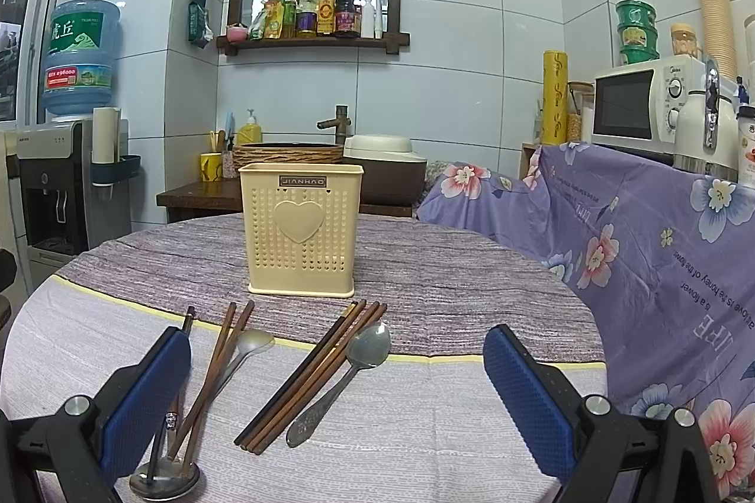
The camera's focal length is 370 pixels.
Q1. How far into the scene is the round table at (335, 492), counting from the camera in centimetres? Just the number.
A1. 17.3

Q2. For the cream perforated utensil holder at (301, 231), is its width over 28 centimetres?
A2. No

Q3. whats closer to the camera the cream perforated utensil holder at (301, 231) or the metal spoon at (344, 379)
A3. metal spoon

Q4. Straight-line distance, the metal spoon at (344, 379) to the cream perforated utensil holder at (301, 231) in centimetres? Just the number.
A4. 18.4

